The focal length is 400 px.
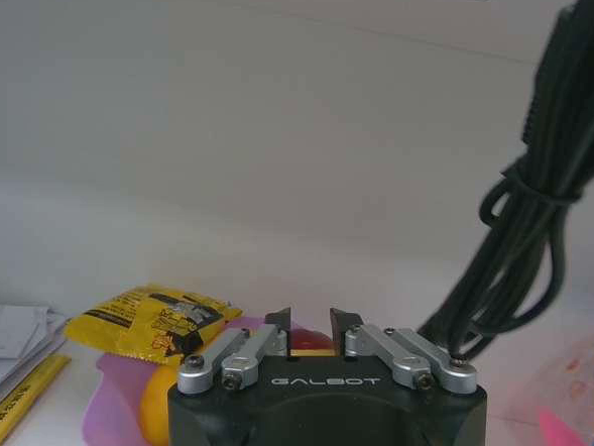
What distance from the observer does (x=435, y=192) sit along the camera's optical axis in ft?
1.301

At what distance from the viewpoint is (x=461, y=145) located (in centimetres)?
38.4

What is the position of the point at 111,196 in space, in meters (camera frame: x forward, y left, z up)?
(0.418, 0.199, 0.029)

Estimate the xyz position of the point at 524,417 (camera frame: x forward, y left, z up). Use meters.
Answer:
(0.420, -0.247, -0.210)

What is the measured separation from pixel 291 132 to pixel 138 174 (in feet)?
0.547

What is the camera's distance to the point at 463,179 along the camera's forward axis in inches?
15.40

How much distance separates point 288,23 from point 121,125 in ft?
0.642

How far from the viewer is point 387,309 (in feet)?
1.386

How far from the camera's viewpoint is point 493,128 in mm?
372

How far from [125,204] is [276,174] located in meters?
0.166

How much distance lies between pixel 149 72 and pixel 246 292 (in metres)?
0.247

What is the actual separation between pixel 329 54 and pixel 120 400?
342 mm

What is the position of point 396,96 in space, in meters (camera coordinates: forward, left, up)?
(0.383, -0.096, 0.122)

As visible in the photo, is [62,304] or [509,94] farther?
[62,304]

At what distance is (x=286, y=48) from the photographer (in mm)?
379

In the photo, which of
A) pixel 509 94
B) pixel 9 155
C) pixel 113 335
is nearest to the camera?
pixel 113 335

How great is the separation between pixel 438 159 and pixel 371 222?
9.0 centimetres

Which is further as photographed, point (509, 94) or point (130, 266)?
point (130, 266)

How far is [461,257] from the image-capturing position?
0.397 meters

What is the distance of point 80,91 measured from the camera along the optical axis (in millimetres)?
395

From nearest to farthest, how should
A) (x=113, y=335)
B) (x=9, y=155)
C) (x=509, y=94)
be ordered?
(x=113, y=335) < (x=509, y=94) < (x=9, y=155)

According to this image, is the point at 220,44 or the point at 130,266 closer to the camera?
the point at 220,44

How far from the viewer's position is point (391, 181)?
402 millimetres
